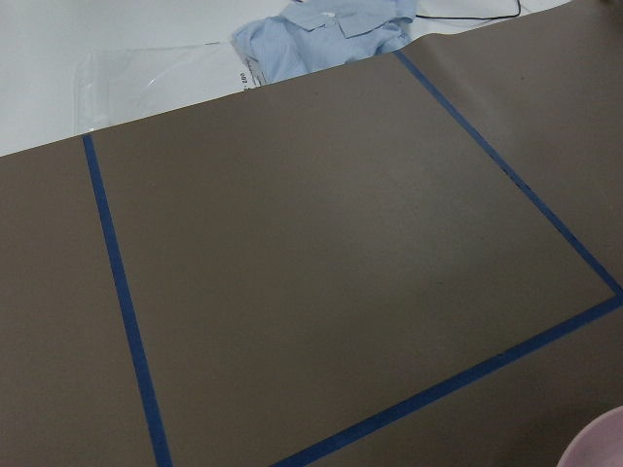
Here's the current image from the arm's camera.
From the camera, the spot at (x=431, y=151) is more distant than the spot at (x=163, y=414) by 159 mm.
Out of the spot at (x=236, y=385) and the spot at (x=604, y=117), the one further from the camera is the spot at (x=604, y=117).
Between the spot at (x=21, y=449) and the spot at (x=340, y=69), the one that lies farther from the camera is the spot at (x=340, y=69).
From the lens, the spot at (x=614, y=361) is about 370 mm away.
